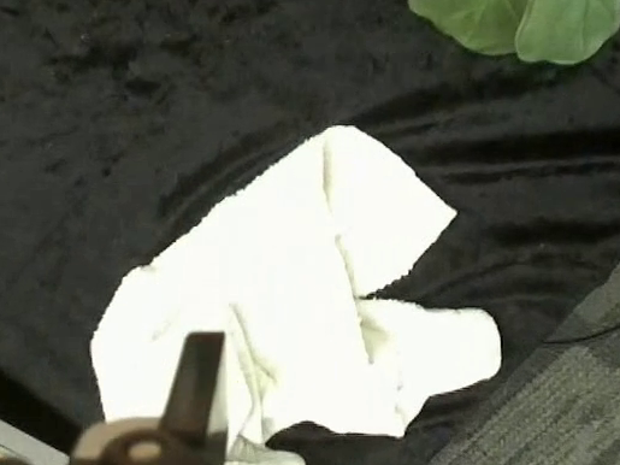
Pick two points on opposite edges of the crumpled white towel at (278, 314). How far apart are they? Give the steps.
Physical size ≈ 16.2 cm
Opposite edges: (210, 210), (358, 434)
Size in pixels = √((358 − 210)² + (434 − 210)²) = 268 px
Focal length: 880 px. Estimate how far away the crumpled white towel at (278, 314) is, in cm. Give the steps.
Distance = focal length × physical size / size in pixels = 880 × 16.2 / 268 = 53.2 cm
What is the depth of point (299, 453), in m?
0.548
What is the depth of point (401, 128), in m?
0.476
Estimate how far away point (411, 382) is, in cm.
51.7
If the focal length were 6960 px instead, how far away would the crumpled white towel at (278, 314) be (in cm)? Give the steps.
Distance = focal length × physical size / size in pixels = 6960 × 16.2 / 268 = 420.7 cm
